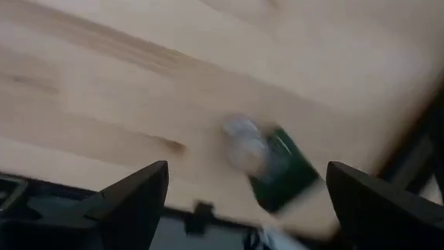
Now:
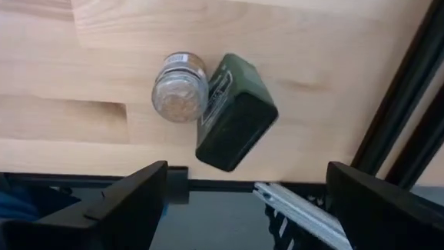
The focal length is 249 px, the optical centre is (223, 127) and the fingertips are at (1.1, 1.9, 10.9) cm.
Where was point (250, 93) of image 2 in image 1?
[310, 169]
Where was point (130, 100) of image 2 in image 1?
[193, 143]
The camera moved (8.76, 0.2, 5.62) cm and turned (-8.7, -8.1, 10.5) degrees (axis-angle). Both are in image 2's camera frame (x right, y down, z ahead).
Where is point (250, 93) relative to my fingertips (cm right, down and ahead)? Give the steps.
Match in image 1: (310, 169)
Lens distortion: small
Without the rotation = (310, 169) rotated by (8.7, 8.1, -10.5) degrees = (354, 112)
Parallax in x = 354 - 250 = 104 px
Pixels from centre = 354 - 223 = 131 px
Depth = (focal length * move right - pixels from centre * move ahead) / parallax = (249 * 8.76 - 131 * 5.62) / 104 = (2181.24 - 736.22) / 104 = 1445.02 / 104 = 13.9 cm
Right of the camera = (x - centre x) * depth / focal length = (250 - 223) * 13.9 / 249 = 1.5 cm
Down from the camera = (y - centre y) * depth / focal length = (93 - 127) * 13.9 / 249 = -1.9 cm
Offset = (right, down, depth) - fingertips = (1.5, -1.9, 13.9) - (1.1, 1.9, 10.9) = (0.4, -3.8, 3.0) cm
Between the fingers? no
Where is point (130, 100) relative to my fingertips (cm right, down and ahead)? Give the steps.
Match in image 1: (193, 143)
Lens distortion: small
Without the rotation = (193, 143) rotated by (8.7, 8.1, -10.5) degrees = (228, 107)
Parallax in x = 228 - 130 = 98 px
Pixels from centre = 228 - 223 = 5 px
Depth = (focal length * move right - pixels from centre * move ahead) / parallax = (249 * 8.76 - 5 * 5.62) / 98 = (2181.24 - 28.1) / 98 = 2153.14 / 98 = 22.0 cm
Right of the camera = (x - centre x) * depth / focal length = (130 - 223) * 22.0 / 249 = -8.2 cm
Down from the camera = (y - centre y) * depth / focal length = (100 - 127) * 22.0 / 249 = -2.4 cm
Offset = (right, down, depth) - fingertips = (-8.2, -2.4, 22.0) - (1.1, 1.9, 10.9) = (-9.3, -4.3, 11.1) cm
Between the fingers? no
